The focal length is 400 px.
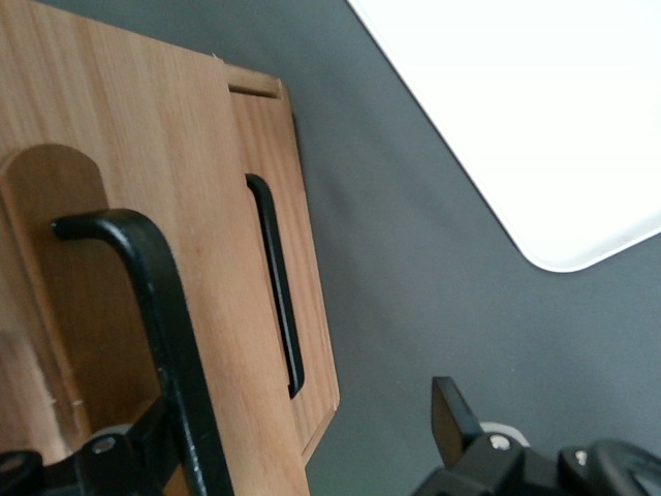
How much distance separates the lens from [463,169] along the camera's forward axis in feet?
1.101

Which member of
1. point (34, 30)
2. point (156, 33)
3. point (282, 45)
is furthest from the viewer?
point (156, 33)

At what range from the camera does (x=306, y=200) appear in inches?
15.52

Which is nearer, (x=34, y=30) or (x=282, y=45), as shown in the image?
(x=34, y=30)

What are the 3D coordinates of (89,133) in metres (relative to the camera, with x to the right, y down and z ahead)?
(-0.092, -0.043, 0.148)

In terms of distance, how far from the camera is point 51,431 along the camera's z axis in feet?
0.399

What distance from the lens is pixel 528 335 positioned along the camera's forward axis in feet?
1.162

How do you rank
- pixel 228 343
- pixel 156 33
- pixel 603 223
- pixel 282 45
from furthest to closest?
pixel 156 33 → pixel 282 45 → pixel 603 223 → pixel 228 343

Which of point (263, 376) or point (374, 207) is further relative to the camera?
point (374, 207)

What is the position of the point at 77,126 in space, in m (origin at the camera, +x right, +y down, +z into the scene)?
(-0.094, -0.044, 0.144)

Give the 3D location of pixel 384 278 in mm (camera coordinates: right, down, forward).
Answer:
(48, 29, 390)

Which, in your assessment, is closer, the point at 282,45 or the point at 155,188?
the point at 155,188

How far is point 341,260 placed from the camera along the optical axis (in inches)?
15.83

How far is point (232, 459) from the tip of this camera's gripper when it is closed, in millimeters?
64

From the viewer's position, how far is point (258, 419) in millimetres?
207

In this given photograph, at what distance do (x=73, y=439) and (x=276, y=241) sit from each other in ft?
0.545

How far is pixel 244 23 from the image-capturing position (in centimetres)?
36.9

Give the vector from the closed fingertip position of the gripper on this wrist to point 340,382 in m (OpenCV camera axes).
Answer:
(0.015, 0.096, 0.288)

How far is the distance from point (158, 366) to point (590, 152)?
0.324 m

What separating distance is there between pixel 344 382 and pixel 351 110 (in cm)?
28.6

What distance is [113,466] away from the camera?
90mm

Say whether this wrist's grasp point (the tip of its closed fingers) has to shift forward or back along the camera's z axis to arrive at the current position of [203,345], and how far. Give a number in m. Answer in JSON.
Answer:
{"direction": "forward", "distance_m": 0.024}

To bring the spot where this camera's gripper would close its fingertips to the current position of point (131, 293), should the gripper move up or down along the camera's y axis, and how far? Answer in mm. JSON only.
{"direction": "up", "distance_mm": 36}

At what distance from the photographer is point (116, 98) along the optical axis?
160 millimetres

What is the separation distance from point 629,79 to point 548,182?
0.085 metres

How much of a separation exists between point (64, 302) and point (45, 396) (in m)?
0.029

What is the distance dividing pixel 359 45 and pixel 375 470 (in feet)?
1.471
